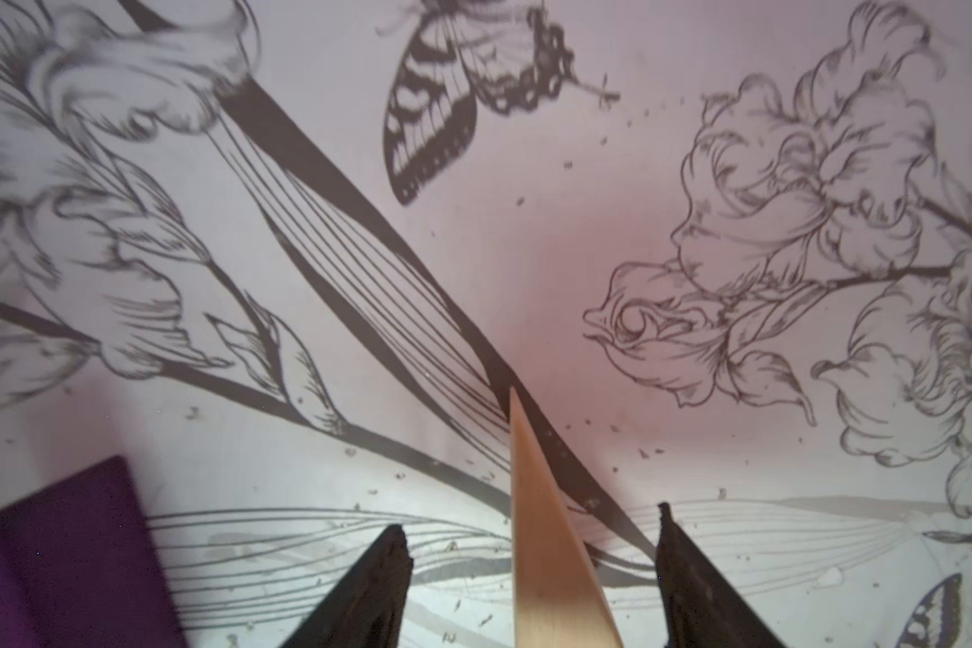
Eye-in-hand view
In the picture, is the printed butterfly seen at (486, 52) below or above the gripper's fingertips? The printed butterfly seen at (486, 52) appears above the gripper's fingertips in the picture.
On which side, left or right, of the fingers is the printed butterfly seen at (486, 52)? Left, no doubt.
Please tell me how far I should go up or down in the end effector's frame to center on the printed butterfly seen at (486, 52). Move 10.5 cm up.
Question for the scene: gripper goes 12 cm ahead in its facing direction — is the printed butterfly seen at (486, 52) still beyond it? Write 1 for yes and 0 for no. 0
